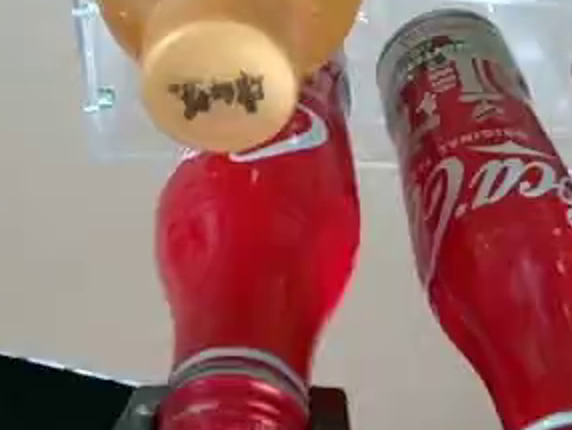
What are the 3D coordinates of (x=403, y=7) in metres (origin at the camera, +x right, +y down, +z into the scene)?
(0.043, -0.077, 0.284)

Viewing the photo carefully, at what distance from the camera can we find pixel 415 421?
752 millimetres

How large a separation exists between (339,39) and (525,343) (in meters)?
0.09

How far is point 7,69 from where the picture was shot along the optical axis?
47.6 cm

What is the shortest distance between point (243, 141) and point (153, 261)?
46.1 cm

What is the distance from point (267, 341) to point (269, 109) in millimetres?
43

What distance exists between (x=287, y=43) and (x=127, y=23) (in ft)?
0.14

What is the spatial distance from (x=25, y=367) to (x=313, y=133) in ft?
1.85

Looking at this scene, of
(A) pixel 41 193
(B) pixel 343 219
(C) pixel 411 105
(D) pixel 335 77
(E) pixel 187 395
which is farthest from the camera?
(A) pixel 41 193

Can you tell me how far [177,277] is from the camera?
161 mm

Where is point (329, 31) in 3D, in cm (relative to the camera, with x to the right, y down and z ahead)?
(0.9, -3.9, 16.1)

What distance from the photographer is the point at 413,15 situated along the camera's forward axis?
285 mm

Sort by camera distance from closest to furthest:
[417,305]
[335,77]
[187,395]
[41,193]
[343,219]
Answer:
[187,395] → [343,219] → [335,77] → [41,193] → [417,305]

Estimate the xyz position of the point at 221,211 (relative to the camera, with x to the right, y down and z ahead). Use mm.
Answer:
(-14, -1, 164)

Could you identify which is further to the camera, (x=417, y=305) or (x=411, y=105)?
(x=417, y=305)

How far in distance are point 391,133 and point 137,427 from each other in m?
0.17

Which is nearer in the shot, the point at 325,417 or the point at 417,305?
the point at 325,417

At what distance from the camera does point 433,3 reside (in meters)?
0.28

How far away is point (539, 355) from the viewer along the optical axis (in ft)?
0.62

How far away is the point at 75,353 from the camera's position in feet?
2.19

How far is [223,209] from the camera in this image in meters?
0.17

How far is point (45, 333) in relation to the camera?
0.65m

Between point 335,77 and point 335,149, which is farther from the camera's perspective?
point 335,77
